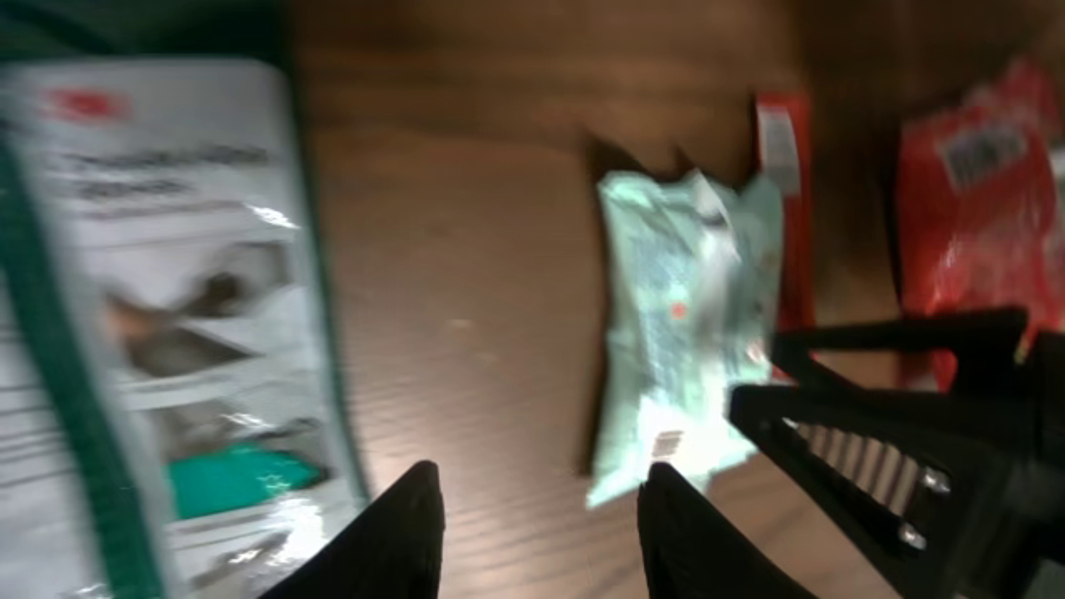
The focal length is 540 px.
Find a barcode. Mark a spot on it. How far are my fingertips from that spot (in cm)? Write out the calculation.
Where the fingertips would meet: pixel (531, 491), depth ≈ 9.5 cm
Barcode: pixel (982, 150), depth ≈ 22.6 cm
Forward = object depth - fingertip depth = 22.6 - 9.5 = 13.1 cm
Right of the fingertips ≈ 18.9 cm
Down from the fingertips ≈ -9.7 cm
Straight-line distance = sqrt(forward^2 + right^2 + down^2) = sqrt(13.1^2 + 18.9^2 + (-9.7)^2) = 25.0 cm
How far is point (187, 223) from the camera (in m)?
0.153
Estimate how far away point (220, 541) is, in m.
0.171
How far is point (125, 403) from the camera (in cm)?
15.5
